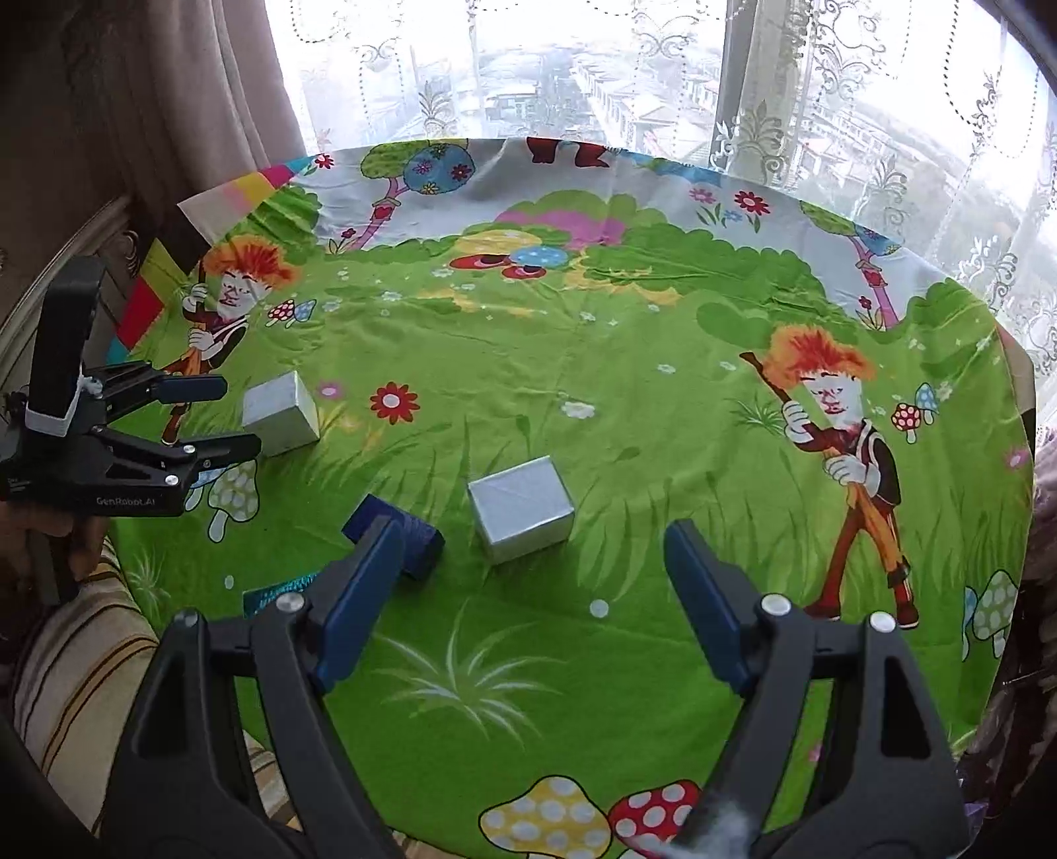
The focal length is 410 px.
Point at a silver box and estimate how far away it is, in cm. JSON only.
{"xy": [520, 509], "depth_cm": 18.3}
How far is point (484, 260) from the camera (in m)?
0.38
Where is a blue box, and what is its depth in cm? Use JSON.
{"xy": [423, 539], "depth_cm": 19.3}
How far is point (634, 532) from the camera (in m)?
0.21
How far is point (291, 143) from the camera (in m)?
0.42
